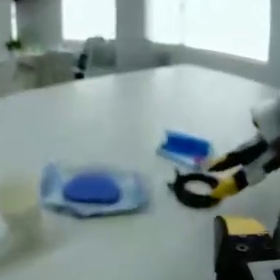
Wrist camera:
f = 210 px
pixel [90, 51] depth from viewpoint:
2348 millimetres
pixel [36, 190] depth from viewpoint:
273 millimetres
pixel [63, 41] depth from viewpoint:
4201 millimetres
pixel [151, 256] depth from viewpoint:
286 millimetres
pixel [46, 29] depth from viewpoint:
4420 millimetres
